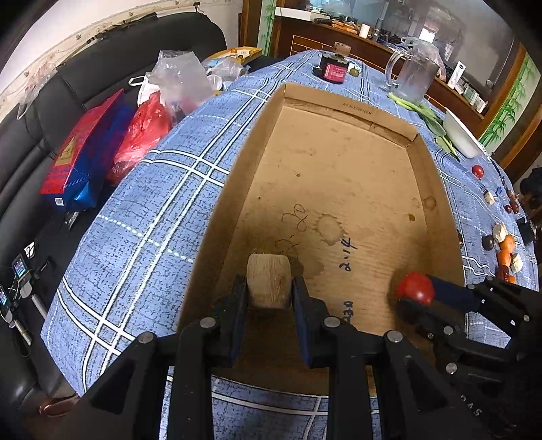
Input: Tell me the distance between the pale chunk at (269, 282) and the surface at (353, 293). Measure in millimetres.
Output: 73mm.
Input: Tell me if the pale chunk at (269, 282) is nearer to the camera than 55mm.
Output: No.
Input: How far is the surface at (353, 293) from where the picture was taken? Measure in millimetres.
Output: 140mm.
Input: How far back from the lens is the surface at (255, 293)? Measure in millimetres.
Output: 107mm.
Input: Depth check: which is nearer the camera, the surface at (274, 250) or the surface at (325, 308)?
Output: The surface at (325, 308).
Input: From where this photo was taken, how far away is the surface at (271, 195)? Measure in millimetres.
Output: 175mm.
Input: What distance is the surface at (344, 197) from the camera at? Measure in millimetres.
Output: 182mm.
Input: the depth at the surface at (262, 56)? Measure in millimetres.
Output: 888mm.
